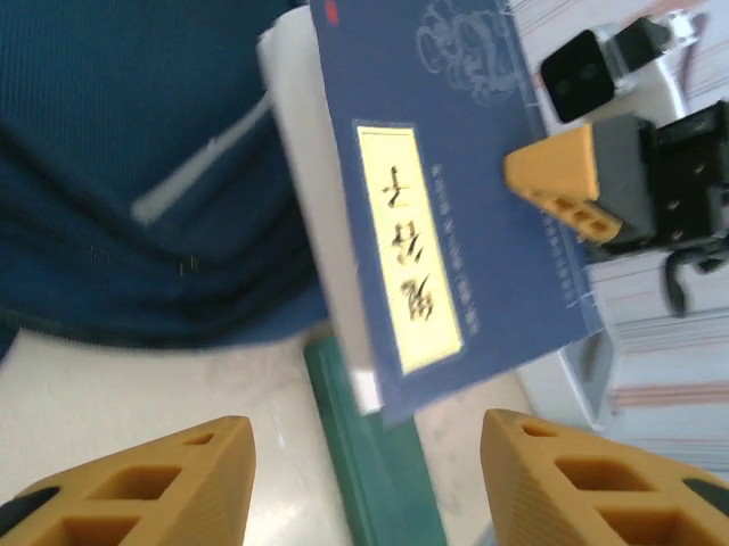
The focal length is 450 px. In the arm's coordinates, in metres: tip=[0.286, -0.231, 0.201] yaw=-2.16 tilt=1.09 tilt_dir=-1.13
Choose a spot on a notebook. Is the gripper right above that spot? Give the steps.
Notebook: pixel (456, 171)
Spot straight below the gripper: (96, 443)
Offset right in the picture ≈ 0.067 m
Offset up in the picture ≈ 0.107 m
Picture right, in the arm's axes = (cos(yaw), sin(yaw)) = (cos(-2.16), sin(-2.16)) = (-0.556, -0.831)
Picture up, in the arm's axes = (-sin(yaw), cos(yaw)) = (0.831, -0.556)
Move = offset right × picture right + offset up × picture up = 0.067 × (-0.556, -0.831) + 0.107 × (0.831, -0.556) = (0.052, -0.115) m
Goal = tip + move = (0.286, -0.231) + (0.052, -0.115) = (0.338, -0.346) m
Length of the move = √(0.052² + (-0.115)²) = 0.126 m
Lined up (within 0.02 m)? 0.126 ≥ 0.02, so no
